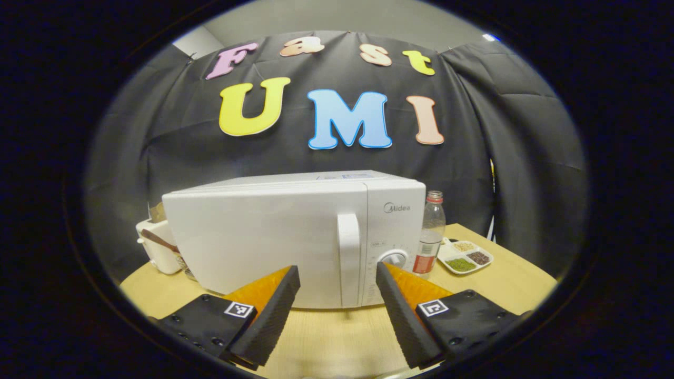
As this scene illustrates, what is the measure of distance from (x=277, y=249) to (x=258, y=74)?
0.91m

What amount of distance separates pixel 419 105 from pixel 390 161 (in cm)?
42.0

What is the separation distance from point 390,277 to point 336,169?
61.3cm

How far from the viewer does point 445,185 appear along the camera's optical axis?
2.453ft

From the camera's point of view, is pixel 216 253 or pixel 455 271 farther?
pixel 455 271

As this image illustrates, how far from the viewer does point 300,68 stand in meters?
0.61

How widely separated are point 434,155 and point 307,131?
0.63m

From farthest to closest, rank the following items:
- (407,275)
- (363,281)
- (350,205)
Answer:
(363,281) > (350,205) > (407,275)

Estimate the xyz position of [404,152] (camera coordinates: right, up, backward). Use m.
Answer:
(0.324, 0.212, -0.726)

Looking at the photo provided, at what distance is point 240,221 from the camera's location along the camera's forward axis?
0.20 m

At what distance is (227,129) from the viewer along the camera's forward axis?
57.2cm

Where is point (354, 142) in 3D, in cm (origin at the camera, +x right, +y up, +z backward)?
(7.8, 24.2, -69.0)

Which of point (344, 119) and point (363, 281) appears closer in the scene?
point (363, 281)

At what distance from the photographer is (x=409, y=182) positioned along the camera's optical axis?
0.675 ft

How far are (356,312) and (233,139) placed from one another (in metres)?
0.78

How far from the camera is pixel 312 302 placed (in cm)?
23.8

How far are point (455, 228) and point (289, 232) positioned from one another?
0.68 meters

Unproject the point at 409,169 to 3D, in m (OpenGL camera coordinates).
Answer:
(0.348, 0.120, -0.737)

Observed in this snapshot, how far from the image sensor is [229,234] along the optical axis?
0.658 feet

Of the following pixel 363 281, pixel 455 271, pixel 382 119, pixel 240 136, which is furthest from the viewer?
pixel 382 119

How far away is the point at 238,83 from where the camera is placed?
562 millimetres

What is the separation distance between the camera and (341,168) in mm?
698
